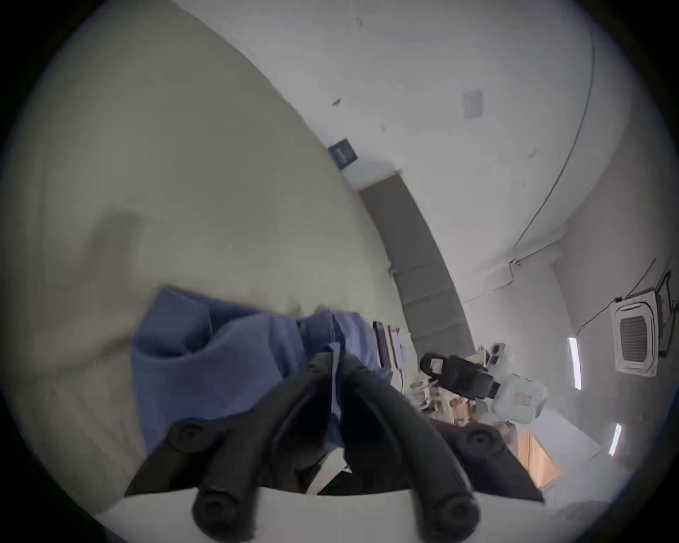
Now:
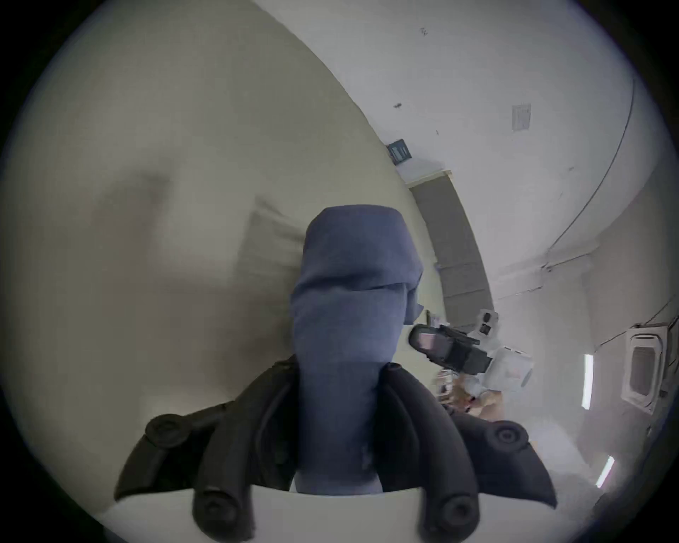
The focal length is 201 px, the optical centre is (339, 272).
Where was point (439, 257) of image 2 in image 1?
[394, 261]
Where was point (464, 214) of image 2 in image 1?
[419, 212]
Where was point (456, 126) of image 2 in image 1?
[403, 120]
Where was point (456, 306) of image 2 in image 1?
[418, 313]
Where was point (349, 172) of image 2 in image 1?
[223, 142]
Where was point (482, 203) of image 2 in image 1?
[440, 204]
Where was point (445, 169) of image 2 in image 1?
[396, 168]
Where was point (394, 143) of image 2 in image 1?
[336, 144]
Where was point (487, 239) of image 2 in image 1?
[449, 242]
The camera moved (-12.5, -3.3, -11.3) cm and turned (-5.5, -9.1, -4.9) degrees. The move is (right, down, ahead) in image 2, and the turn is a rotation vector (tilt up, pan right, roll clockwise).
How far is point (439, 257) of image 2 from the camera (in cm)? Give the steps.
In image 1: (394, 261)
Lens distortion: too large to triangulate
Estimated depth ~ 104.0 cm
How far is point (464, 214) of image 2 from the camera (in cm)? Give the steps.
In image 1: (419, 212)
Lens distortion: too large to triangulate
Estimated depth ~ 102.9 cm
